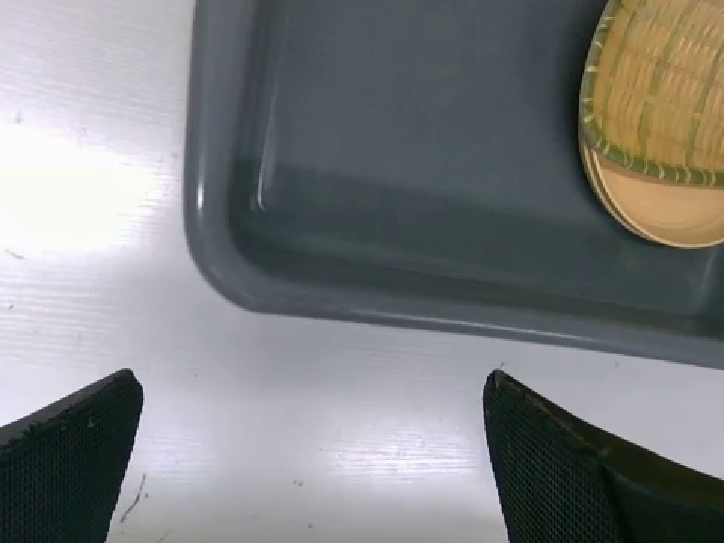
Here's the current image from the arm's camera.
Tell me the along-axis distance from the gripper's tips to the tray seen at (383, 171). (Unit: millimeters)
288 millimeters
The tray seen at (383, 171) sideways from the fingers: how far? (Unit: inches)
right: 1.7 inches
